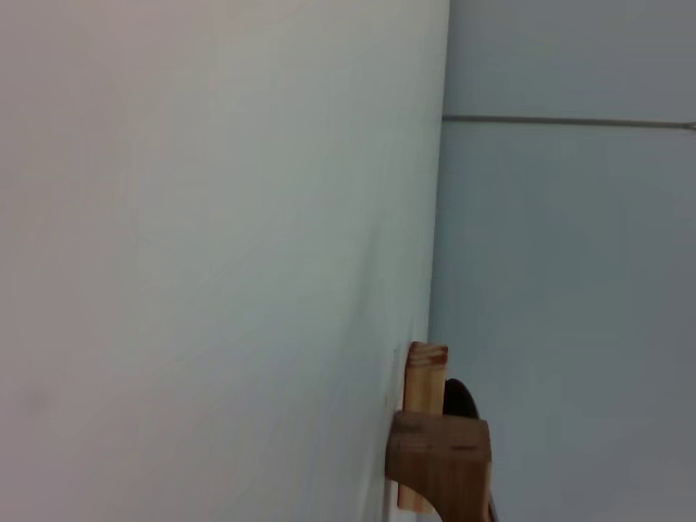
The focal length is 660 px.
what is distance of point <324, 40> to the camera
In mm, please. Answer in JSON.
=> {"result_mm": 92}
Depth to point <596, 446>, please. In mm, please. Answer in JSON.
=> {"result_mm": 495}
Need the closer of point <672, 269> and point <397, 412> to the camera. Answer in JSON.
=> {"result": "point <397, 412>"}
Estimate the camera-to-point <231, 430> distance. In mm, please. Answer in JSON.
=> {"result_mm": 63}
